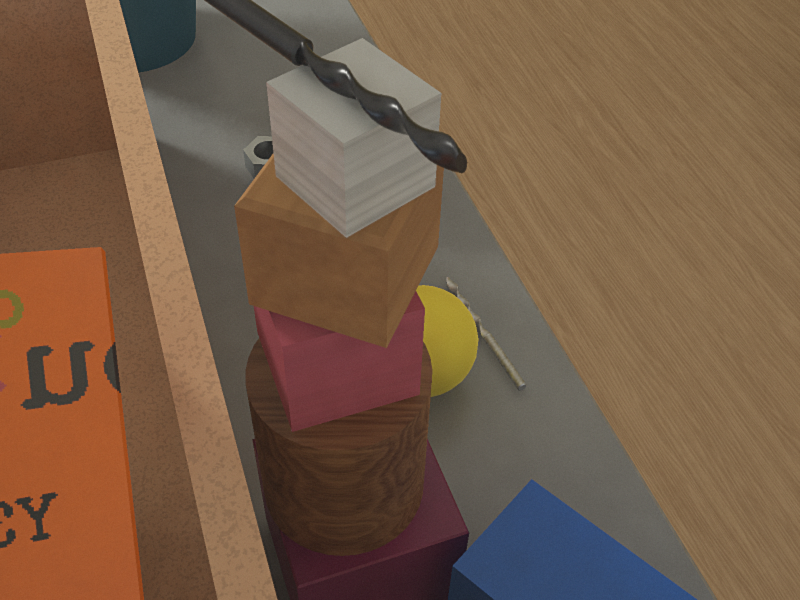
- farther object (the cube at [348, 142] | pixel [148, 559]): pixel [148, 559]
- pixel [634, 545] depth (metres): 0.305
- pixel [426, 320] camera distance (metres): 0.315
